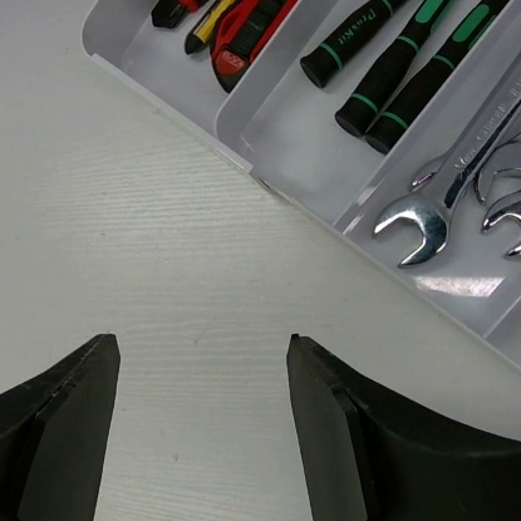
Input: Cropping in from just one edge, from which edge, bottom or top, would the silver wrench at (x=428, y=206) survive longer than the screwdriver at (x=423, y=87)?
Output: top
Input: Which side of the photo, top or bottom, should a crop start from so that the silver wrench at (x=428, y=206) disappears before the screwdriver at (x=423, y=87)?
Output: bottom
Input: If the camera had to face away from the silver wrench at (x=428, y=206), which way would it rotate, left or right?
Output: left
